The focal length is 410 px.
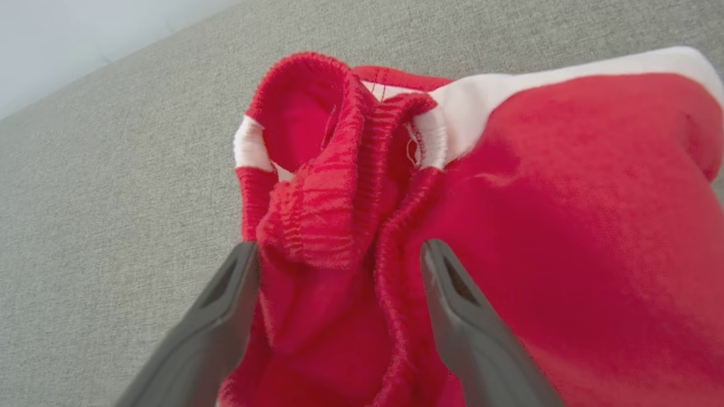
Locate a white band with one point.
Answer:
[554,75]

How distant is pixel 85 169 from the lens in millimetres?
251

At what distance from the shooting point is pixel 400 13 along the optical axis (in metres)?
0.189

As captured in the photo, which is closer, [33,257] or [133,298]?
[133,298]

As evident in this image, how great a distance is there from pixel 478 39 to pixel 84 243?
22.3cm

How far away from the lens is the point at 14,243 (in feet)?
0.852

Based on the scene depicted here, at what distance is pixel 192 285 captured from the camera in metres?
0.173

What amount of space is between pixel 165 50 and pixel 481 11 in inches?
7.99

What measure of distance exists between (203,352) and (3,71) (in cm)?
58.2

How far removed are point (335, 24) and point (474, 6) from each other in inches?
2.63

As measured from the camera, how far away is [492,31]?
0.536 ft

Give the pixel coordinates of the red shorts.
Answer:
(570, 244)

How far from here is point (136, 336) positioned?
0.175m

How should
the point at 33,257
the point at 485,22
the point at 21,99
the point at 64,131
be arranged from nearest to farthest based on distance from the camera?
the point at 485,22 → the point at 33,257 → the point at 64,131 → the point at 21,99

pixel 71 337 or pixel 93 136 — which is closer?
pixel 71 337

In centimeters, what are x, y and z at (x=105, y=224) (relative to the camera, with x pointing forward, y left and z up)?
(21.7, 13.9, -1.1)

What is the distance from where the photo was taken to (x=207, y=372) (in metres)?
0.072

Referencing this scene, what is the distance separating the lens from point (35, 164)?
0.294 meters

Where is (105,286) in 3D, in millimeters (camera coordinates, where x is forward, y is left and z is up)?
(197, 129, -41)
